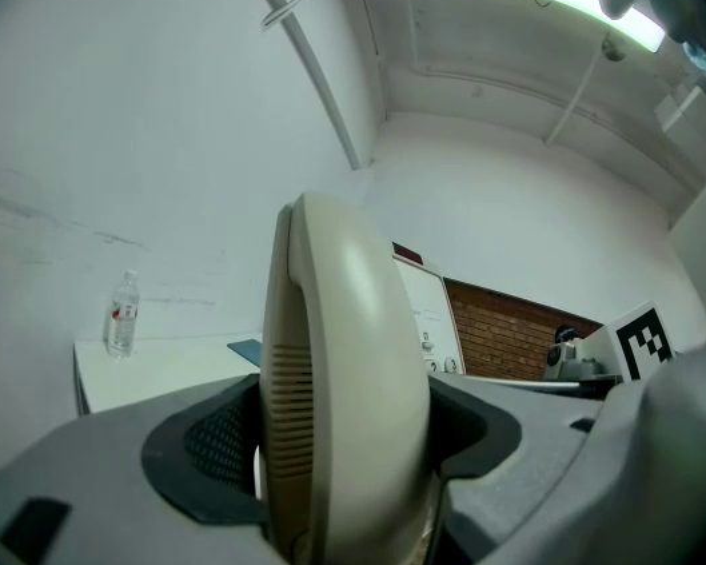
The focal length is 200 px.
| pixel (x=287, y=378) camera range | 3.1 inches |
| the cream handset at (x=348, y=406) depth (from camera) | 2.1 inches |
| pixel (x=211, y=225) distance to camera | 23.5 inches |
| larger camera distance pixel (x=343, y=294) or pixel (x=361, y=176) | pixel (x=361, y=176) |
| pixel (x=272, y=384) distance from viewpoint | 3.0 inches |
| true distance pixel (x=272, y=384) to the cream handset at (x=348, y=406) | 1.6 inches |
| camera range to pixel (x=324, y=116) | 40.0 inches |
